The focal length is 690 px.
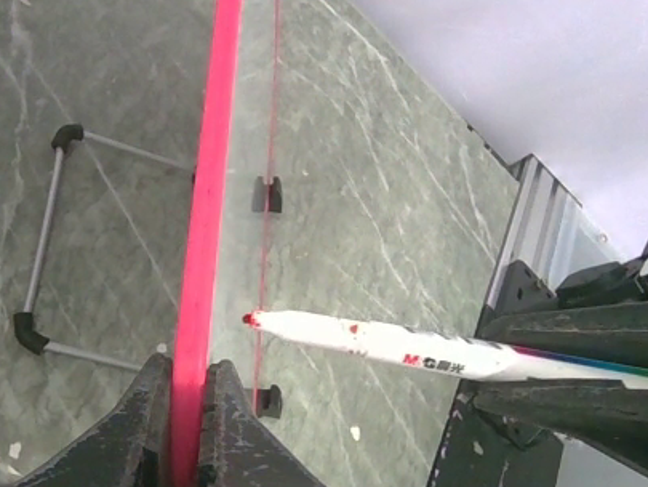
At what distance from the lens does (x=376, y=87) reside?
28.38 inches

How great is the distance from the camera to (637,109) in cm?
79.7

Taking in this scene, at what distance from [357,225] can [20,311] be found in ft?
1.016

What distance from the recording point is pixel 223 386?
4.67 inches

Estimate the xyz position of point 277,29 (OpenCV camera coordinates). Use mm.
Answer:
(-45, -197, 654)

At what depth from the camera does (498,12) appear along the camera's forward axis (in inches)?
30.72

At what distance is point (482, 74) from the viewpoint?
83.0 cm

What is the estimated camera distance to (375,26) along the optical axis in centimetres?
77.4

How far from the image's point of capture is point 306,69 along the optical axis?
655mm

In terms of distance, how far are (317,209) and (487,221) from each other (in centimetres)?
23.7

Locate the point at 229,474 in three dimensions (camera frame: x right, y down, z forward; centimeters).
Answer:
(-1.2, 2.8, 8.2)

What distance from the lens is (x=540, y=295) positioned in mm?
727

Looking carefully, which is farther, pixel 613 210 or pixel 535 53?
pixel 613 210

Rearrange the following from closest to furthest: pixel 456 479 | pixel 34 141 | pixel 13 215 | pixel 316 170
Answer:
pixel 13 215, pixel 34 141, pixel 456 479, pixel 316 170

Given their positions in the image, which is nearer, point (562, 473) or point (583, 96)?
point (562, 473)

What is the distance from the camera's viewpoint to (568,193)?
0.887 meters

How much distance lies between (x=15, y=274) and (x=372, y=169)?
361mm

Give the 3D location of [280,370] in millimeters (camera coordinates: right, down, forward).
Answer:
(-31, 89, 477)

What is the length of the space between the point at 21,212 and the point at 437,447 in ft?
1.165

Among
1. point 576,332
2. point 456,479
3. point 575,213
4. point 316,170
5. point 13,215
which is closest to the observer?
point 576,332

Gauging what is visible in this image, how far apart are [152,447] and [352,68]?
651 millimetres

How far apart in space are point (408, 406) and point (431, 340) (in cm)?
38.7

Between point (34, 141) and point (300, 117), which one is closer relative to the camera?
point (34, 141)
